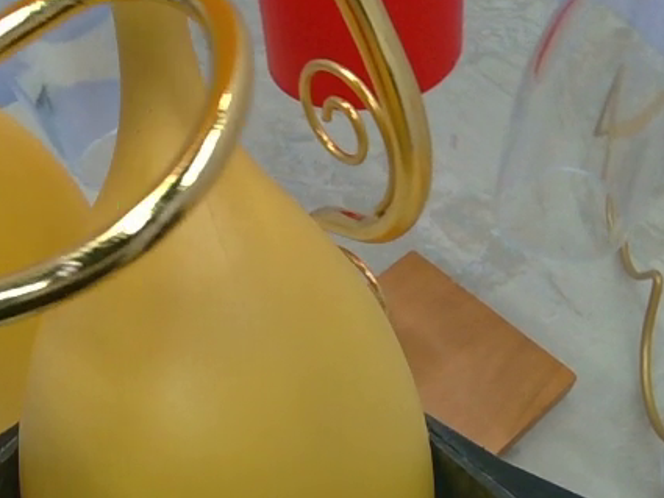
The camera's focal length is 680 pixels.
[request] dist pixel (11, 411) to pixel (102, 375)? Measure in inches. A rough figure will do.
[reply] About 5 in.
[request] If I'm looking through this camera, how far away is pixel (50, 472)? Measure in inches. A rough figure will do.
[reply] 3 in, roughly.
[request] Pixel (436, 227) is how far from the camera? Measure in inches. A rough figure will do.
[reply] The camera is 18 in from pixel (436, 227).
